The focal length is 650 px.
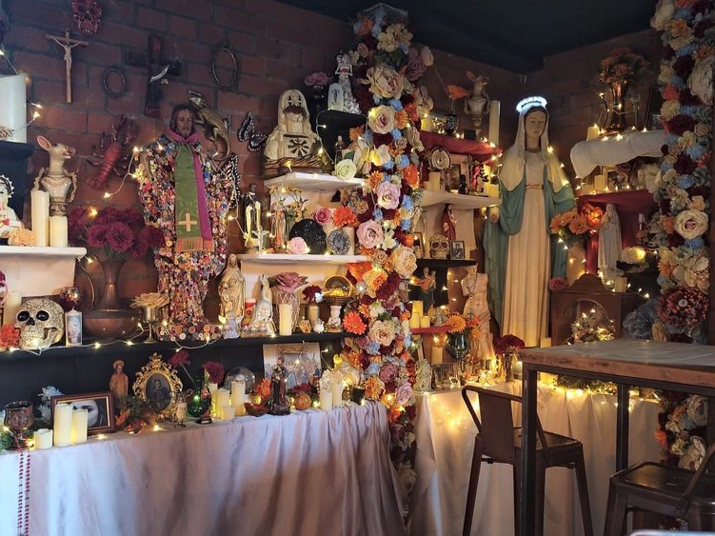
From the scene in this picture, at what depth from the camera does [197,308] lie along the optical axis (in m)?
3.06

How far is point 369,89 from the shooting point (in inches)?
141

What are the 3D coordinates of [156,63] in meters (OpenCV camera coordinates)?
(-0.96, -0.98, 3.12)

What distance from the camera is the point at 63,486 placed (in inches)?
99.4

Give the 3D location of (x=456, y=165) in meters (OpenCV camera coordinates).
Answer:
(0.64, -0.66, 4.20)

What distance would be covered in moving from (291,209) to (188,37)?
1.00 metres

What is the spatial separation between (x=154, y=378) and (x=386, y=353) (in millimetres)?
1258

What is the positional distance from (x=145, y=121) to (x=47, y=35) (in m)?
0.54

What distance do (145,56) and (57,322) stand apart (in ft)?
4.31

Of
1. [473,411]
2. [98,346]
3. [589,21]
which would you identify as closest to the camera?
[98,346]

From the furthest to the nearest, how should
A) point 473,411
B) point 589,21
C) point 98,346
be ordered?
1. point 589,21
2. point 473,411
3. point 98,346

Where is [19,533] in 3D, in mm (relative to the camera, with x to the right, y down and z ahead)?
(-1264, 993, 2429)

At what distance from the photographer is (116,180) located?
3038 mm

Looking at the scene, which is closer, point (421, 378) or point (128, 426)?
point (128, 426)

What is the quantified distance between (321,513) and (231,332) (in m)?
1.00

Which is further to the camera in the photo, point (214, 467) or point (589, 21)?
point (589, 21)

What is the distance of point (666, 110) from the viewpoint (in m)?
3.25

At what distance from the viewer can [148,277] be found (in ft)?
10.3

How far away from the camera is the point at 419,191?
12.3 feet

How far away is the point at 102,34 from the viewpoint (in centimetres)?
300

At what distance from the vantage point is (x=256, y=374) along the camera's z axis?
3.46 m

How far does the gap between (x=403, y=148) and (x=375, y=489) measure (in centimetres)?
186

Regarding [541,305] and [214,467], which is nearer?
[214,467]
